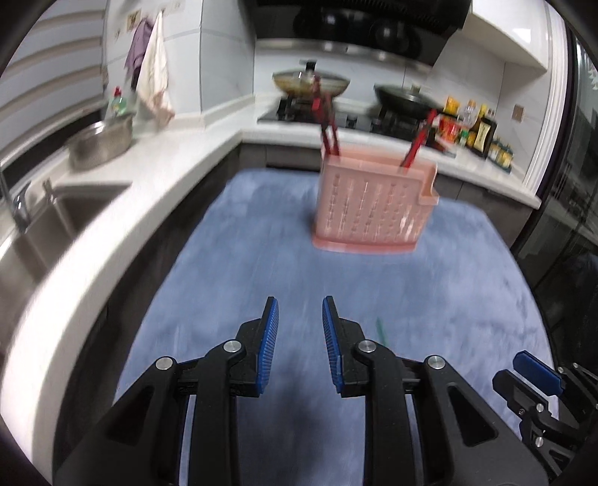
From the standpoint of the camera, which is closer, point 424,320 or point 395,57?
point 424,320

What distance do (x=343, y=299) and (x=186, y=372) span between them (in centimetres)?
24.7

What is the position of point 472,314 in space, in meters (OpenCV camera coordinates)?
(0.272, 0.113, 0.273)

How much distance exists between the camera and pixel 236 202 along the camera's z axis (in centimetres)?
43.3

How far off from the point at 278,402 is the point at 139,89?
0.887 metres

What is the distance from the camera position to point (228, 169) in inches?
25.10

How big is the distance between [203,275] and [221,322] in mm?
81

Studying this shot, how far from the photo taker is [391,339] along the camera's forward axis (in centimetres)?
25.0

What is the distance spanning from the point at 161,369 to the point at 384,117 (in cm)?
112.5

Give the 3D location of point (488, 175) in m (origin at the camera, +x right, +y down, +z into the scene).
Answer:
(0.724, -0.256, 0.633)

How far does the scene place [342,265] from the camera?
335 mm

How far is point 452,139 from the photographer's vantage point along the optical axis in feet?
2.944

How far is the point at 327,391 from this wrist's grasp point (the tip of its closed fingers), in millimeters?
146

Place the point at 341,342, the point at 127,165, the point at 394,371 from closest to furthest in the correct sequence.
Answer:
the point at 394,371 < the point at 341,342 < the point at 127,165

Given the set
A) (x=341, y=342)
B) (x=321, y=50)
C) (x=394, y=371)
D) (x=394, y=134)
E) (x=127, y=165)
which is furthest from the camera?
(x=321, y=50)

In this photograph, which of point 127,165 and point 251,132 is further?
point 251,132

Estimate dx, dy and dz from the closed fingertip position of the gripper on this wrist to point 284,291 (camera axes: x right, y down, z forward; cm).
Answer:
(-2.0, 2.9, 16.6)

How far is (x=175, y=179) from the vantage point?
1.250 feet

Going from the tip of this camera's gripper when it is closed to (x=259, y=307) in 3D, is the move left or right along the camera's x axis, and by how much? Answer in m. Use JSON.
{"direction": "left", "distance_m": 0.050}

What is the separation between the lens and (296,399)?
197 millimetres

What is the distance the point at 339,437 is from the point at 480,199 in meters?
0.926

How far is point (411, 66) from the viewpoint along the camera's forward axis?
788 mm

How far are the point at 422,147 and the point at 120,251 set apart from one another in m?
0.900

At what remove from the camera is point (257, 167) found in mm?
740

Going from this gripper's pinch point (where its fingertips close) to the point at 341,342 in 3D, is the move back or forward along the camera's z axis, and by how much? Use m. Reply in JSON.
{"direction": "back", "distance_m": 0.047}

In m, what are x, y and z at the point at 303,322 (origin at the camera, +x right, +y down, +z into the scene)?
(0.005, 0.095, 0.266)

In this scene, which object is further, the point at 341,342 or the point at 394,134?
the point at 394,134
